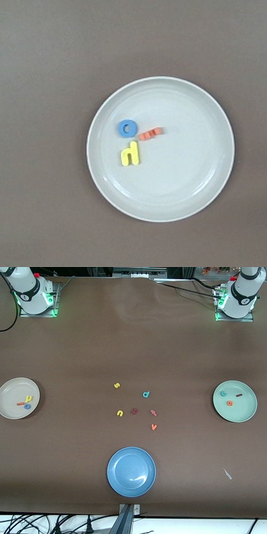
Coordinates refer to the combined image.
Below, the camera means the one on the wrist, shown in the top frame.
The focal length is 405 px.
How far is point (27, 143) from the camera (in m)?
0.561
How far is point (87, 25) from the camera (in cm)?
53.0
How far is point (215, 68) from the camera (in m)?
0.544
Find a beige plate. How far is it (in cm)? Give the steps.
Location: (186, 164)
Endpoints: (108, 201), (212, 97)
Size in pixels = sqrt((212 - 108)^2 + (201 - 97)^2) = 147 px
Physical size ≈ 20.0 cm
Distance = focal length * physical size / size in pixels = 405 * 20.0 / 147 = 55.1 cm
